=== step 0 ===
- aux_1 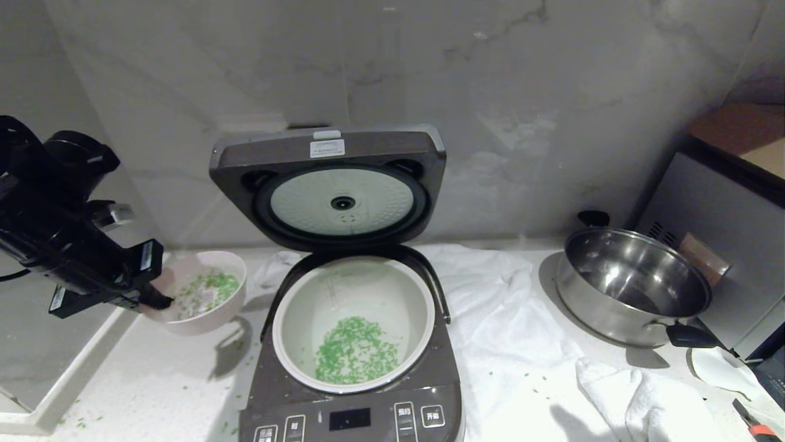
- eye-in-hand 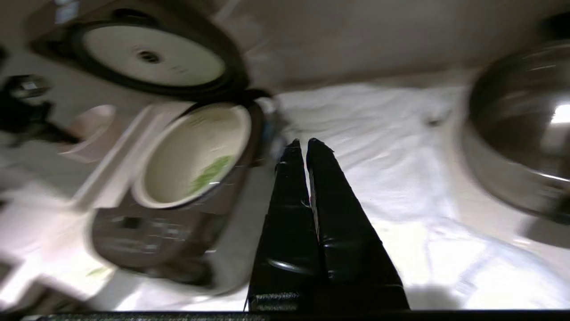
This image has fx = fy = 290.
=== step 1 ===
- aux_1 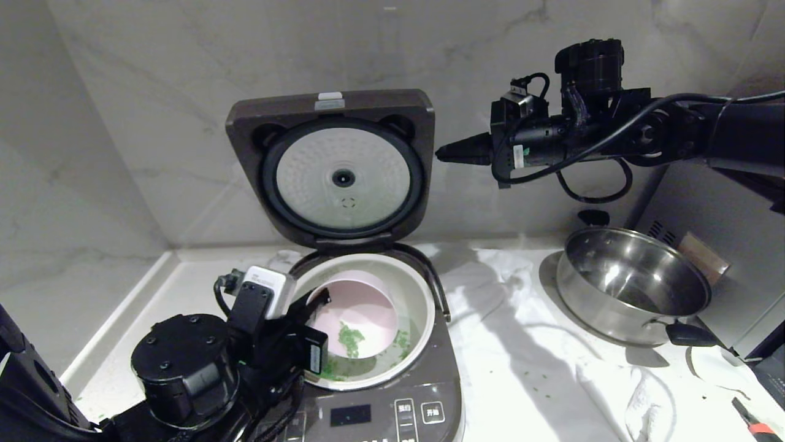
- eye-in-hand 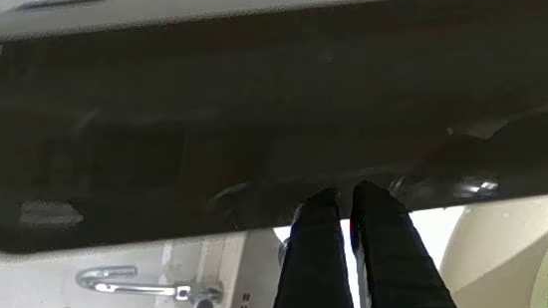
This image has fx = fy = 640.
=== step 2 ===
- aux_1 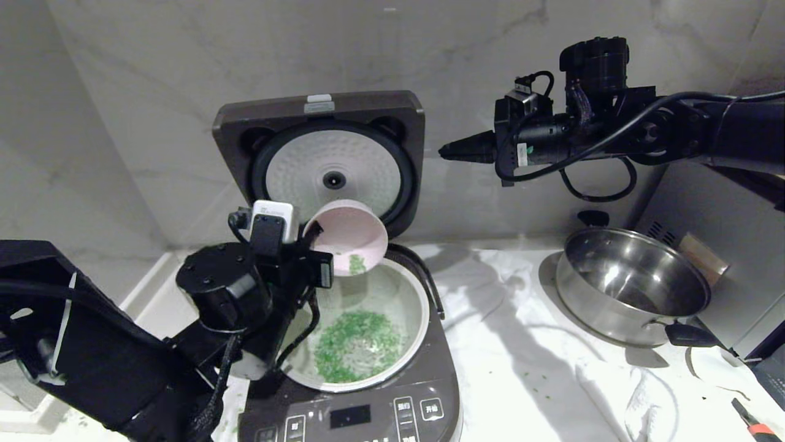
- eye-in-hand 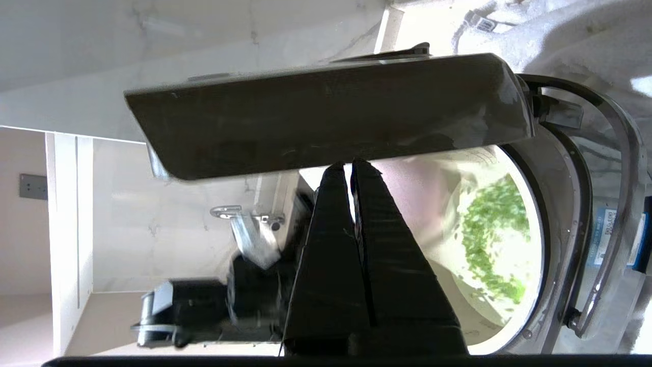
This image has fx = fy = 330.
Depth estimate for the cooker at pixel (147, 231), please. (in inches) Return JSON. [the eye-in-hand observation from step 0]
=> {"answer_in": 14.1}
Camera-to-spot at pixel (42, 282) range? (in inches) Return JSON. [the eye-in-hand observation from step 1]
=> {"answer_in": 56.3}
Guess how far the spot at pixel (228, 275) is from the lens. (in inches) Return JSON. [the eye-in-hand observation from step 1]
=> {"answer_in": 60.6}
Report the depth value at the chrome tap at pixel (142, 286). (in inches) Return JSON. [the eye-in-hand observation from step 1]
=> {"answer_in": 58.7}
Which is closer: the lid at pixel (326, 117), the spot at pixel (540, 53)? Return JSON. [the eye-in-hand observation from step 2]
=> {"answer": "lid at pixel (326, 117)"}
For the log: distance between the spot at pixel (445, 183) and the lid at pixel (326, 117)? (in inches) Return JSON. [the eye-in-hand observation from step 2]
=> {"answer_in": 13.5}
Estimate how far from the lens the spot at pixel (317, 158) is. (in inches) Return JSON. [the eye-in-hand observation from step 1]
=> {"answer_in": 5.3}
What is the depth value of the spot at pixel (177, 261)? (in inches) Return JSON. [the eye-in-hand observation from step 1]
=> {"answer_in": 58.6}
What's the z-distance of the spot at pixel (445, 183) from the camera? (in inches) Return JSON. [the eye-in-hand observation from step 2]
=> {"answer_in": 17.6}
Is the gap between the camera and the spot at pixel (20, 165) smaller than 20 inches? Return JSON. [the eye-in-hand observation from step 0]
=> {"answer": false}
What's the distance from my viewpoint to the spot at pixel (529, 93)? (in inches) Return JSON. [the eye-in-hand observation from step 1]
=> {"answer_in": 5.6}
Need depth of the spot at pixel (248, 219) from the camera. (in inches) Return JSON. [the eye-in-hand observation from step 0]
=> {"answer_in": 17.5}
